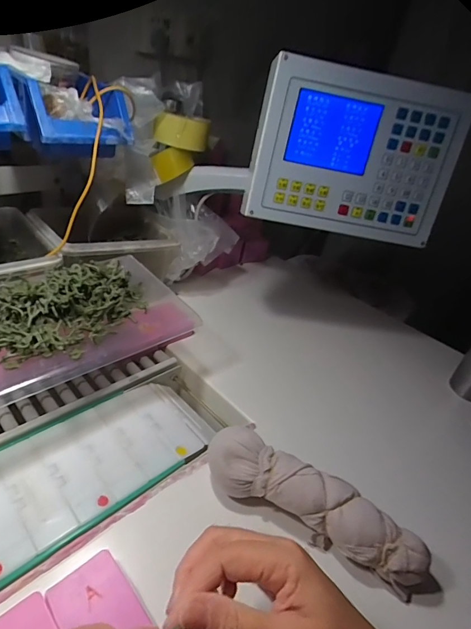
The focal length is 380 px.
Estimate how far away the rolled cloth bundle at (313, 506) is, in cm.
36.1
